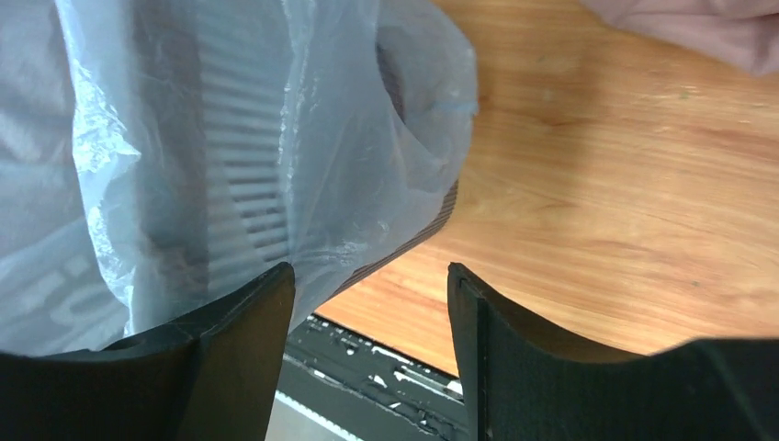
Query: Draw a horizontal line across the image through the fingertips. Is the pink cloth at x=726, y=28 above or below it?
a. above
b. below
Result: a.
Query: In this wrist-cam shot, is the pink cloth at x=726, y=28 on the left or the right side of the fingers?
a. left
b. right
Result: b.
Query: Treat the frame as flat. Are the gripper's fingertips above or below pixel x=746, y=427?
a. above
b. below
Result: a.
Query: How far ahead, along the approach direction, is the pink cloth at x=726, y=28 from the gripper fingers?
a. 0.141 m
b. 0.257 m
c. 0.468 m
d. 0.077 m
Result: a.
